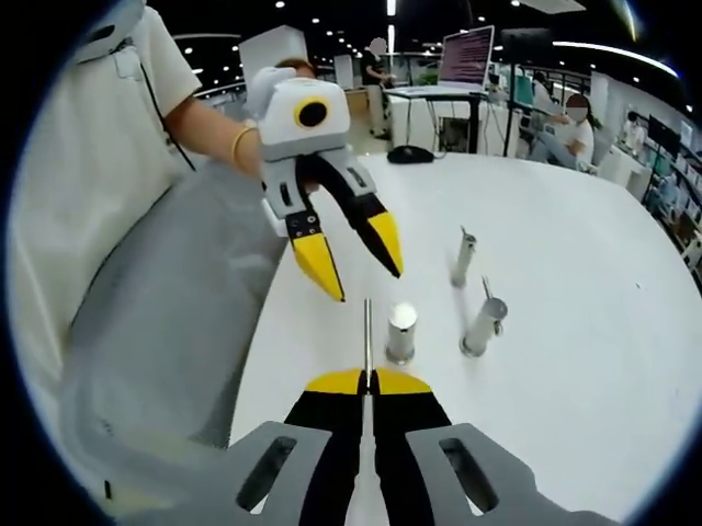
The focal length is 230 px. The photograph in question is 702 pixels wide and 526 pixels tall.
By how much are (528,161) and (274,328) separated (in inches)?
29.13

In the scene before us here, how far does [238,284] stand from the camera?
0.915 ft

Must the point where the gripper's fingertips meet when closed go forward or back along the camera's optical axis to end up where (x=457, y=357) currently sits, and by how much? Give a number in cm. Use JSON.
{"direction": "forward", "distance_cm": 5.9}

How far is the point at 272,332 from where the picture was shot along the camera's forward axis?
8.79 inches

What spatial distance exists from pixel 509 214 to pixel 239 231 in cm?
42.0

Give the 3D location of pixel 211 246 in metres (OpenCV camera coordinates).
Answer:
(-0.193, -0.027, 0.251)

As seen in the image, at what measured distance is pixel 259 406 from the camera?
0.167m

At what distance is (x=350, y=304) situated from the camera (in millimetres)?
240

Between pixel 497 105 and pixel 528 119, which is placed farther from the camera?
pixel 528 119

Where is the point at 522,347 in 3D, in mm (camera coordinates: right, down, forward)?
(155, 78, 176)

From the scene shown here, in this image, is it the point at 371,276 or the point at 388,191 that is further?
the point at 388,191

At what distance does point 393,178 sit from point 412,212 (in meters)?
0.133

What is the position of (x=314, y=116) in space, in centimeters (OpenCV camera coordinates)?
(-3.6, -11.2, 14.4)

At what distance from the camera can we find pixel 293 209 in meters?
0.157

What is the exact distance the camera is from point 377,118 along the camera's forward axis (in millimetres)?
3101

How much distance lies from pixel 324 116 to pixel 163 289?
235 mm

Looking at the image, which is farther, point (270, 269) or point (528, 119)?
point (528, 119)

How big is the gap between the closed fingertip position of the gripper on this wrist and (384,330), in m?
0.091

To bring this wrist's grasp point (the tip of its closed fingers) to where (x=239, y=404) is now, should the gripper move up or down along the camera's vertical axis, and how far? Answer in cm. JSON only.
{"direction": "down", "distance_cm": 6.7}

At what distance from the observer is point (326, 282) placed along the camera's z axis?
144mm

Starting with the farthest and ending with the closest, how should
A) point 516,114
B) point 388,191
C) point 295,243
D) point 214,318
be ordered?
point 516,114 > point 388,191 > point 214,318 > point 295,243

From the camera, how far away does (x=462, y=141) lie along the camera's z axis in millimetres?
2020

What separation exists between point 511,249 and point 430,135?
6.106 feet

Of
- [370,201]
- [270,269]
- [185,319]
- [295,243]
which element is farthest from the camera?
[270,269]

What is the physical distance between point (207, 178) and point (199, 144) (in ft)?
0.192

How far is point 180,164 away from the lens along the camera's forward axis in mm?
219

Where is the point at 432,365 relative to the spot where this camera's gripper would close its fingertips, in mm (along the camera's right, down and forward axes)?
(57, 24, 58)
